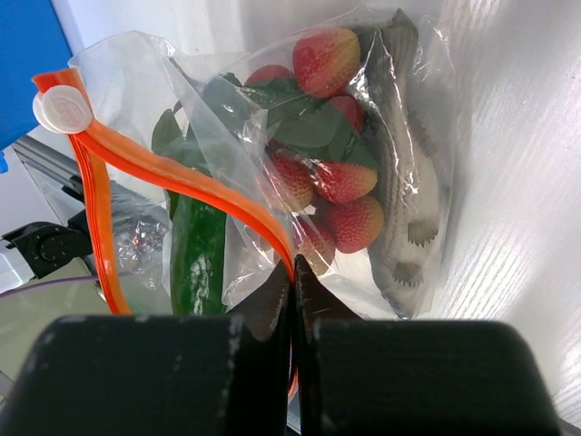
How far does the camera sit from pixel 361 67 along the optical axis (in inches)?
8.15

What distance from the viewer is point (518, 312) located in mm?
272

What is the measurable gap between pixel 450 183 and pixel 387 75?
0.083m

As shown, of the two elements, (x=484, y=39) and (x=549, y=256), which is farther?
(x=549, y=256)

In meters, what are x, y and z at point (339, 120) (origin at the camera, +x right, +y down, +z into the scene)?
(0.026, -0.054, 0.209)

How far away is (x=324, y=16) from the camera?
21.6 centimetres

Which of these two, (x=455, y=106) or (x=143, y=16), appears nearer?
(x=455, y=106)

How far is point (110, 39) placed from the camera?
33.1 cm

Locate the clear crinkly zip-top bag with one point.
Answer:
[136,64]

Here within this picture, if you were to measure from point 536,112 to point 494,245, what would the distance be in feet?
0.325

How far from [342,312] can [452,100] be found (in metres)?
0.169

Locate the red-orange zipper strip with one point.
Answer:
(182,177)

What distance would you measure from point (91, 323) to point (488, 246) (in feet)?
0.885

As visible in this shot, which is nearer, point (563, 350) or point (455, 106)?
point (455, 106)

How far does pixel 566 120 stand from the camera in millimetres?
182

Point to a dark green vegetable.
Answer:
(200, 245)

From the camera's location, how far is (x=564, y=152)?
191 mm

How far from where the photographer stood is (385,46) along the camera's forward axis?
0.662 ft

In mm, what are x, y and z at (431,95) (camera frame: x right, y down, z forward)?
(81, -69, 210)

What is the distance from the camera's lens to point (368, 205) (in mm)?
227
